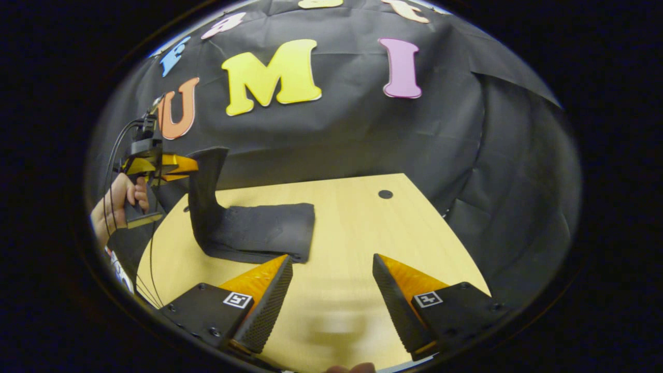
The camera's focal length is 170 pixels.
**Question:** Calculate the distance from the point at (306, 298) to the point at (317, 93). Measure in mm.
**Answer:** 658 mm

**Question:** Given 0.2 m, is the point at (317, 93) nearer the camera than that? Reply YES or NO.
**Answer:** NO

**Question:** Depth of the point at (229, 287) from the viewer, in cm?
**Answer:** 7.8 cm

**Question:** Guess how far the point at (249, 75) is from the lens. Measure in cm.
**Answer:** 40.4 cm

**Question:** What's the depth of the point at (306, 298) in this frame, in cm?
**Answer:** 27.7 cm

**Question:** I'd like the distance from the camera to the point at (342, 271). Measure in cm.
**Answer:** 33.5 cm

